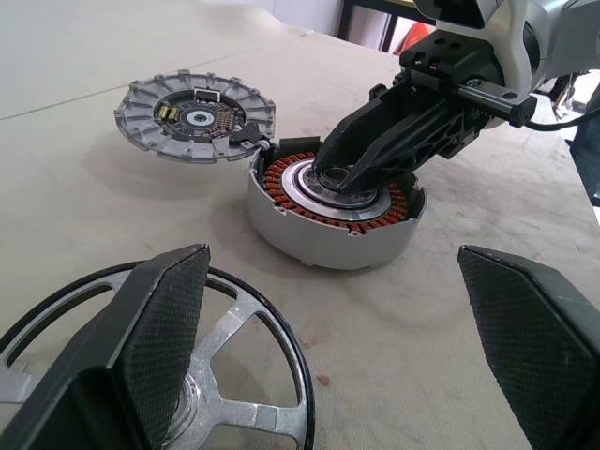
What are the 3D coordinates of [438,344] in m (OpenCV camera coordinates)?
(0.053, 0.046, 0.142)

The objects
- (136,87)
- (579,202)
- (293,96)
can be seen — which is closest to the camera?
(136,87)

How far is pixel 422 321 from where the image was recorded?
0.494ft

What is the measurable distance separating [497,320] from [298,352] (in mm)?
53

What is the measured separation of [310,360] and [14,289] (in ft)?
0.36

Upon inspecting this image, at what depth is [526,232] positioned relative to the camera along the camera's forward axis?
0.714 feet

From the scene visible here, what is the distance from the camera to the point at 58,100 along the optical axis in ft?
0.82

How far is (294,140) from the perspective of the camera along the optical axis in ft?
0.66

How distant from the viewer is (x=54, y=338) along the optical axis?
120 mm

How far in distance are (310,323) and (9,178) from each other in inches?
6.46

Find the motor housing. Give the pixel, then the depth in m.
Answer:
(319, 247), 0.155 m

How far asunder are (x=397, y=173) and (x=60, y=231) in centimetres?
15.0

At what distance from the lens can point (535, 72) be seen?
7.05 inches

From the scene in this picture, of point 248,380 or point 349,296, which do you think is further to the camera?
point 349,296

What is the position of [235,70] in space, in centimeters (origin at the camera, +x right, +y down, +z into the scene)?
(-6.4, -15.3, 36.0)

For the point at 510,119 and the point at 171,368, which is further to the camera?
the point at 510,119

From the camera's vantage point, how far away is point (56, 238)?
155 millimetres

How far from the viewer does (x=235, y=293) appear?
113 mm
